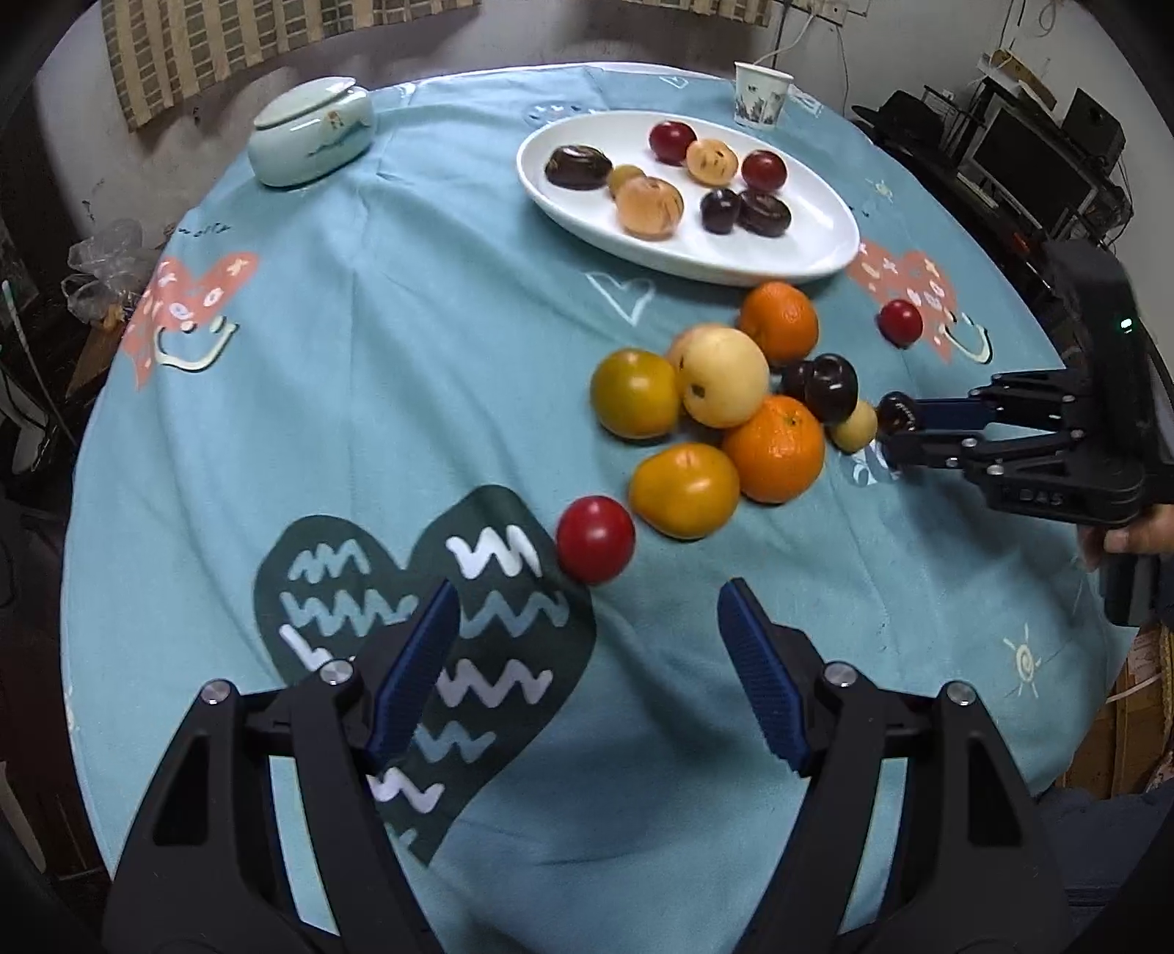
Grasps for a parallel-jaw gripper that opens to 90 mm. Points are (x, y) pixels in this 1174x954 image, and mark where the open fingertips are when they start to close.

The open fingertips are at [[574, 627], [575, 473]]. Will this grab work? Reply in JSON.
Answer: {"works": true}

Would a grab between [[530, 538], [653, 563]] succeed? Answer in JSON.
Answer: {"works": true}

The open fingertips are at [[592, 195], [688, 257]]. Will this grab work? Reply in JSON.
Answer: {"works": true}

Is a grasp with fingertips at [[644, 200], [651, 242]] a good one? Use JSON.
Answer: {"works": true}

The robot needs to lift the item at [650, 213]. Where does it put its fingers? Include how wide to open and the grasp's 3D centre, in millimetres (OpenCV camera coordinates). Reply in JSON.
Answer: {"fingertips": [[594, 217], [699, 225]], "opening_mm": 68, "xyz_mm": [38, -155, 253]}

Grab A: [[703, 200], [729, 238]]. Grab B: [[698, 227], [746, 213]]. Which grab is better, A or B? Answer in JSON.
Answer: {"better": "A", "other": "blocked"}

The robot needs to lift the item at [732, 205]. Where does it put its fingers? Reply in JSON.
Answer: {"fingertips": [[691, 199], [745, 239]]}

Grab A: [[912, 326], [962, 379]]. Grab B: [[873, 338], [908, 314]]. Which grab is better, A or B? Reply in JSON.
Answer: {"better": "B", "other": "misses"}

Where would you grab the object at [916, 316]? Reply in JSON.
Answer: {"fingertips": [[867, 302], [923, 356]]}

